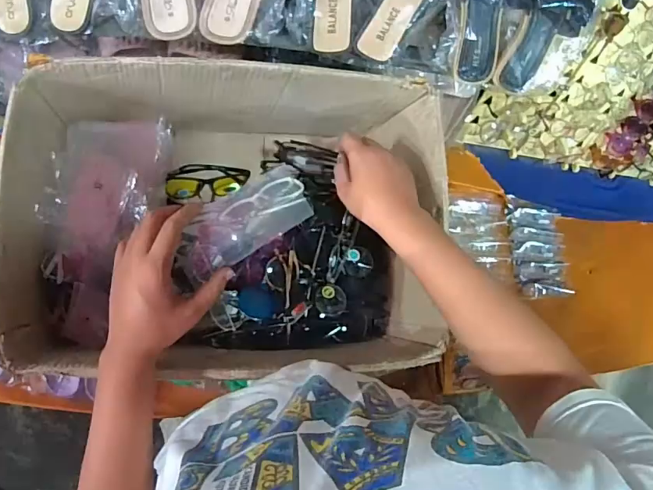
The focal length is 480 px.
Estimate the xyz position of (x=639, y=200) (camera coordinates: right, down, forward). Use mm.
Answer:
(870, -116, 1131)

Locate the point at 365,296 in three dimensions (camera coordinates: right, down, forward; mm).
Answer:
(58, 76, 711)

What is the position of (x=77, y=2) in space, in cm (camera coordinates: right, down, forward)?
(-28.9, -27.4, 44.6)

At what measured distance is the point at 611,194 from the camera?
110.5cm

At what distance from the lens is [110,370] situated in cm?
41.7

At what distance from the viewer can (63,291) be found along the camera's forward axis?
22.55 inches

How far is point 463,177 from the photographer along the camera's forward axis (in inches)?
37.33

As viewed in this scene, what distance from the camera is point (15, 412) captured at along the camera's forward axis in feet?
4.107

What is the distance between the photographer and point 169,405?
0.763m

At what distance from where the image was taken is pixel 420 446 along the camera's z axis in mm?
255

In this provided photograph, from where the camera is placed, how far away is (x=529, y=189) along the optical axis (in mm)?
1074

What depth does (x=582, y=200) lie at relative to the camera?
43.46 inches

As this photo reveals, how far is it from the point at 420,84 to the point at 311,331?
35.9cm
